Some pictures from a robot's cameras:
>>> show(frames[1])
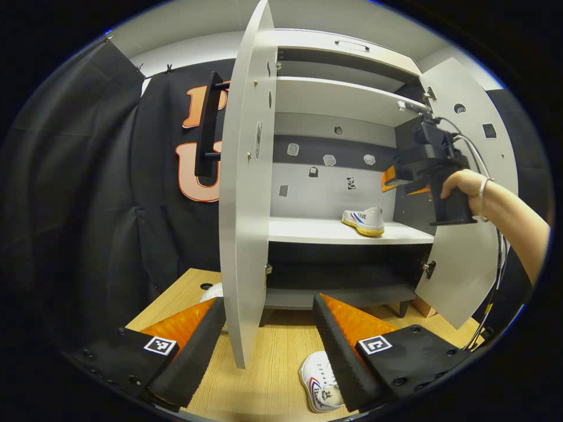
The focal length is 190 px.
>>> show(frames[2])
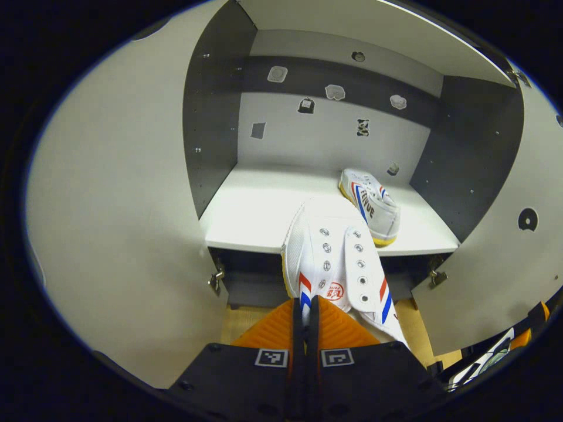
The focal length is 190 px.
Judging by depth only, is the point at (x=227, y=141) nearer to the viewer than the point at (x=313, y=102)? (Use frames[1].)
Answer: Yes.
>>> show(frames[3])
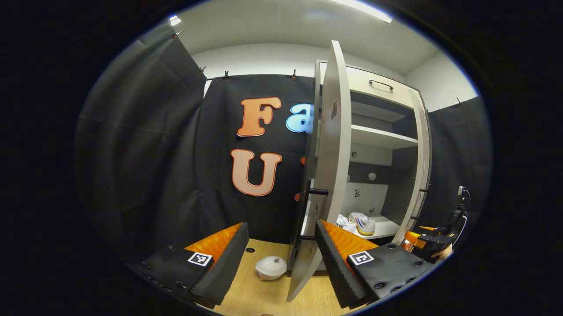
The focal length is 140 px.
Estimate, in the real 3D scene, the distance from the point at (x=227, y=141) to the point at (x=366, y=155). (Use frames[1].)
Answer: 693 mm.
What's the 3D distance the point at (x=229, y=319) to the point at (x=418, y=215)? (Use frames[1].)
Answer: 649 mm.
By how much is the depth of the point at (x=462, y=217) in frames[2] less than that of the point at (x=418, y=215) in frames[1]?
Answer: 246 mm.
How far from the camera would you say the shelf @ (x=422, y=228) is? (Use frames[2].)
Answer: 311 mm.
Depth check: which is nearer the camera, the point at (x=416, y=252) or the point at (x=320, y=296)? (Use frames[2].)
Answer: The point at (x=320, y=296).
